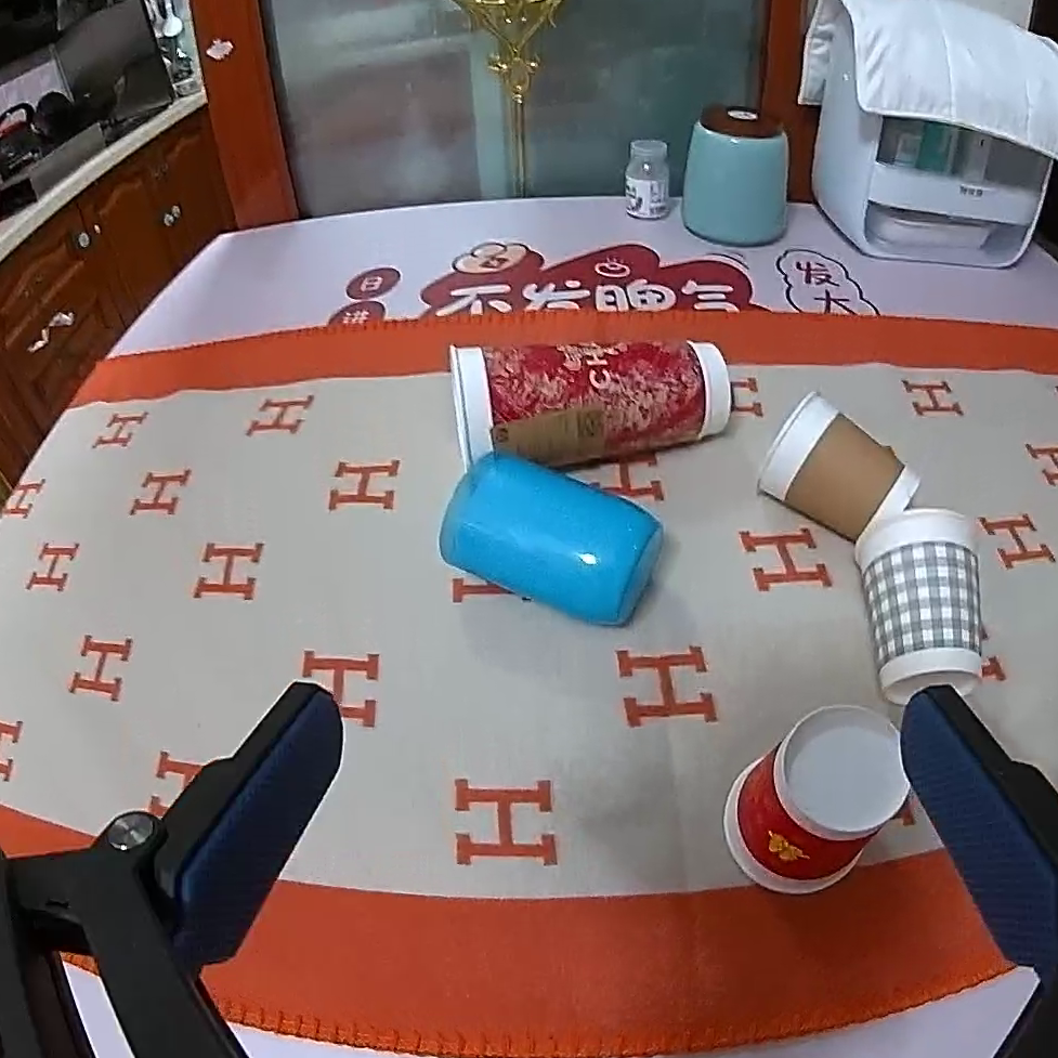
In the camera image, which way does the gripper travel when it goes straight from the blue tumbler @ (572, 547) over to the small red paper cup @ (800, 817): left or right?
right
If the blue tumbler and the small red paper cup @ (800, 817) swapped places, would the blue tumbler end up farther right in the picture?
yes
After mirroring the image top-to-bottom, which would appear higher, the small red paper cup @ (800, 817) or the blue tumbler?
the small red paper cup
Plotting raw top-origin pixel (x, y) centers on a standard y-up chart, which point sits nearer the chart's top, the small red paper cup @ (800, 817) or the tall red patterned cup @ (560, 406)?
the small red paper cup
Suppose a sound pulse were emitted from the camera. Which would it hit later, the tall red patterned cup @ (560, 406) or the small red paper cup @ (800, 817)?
the tall red patterned cup
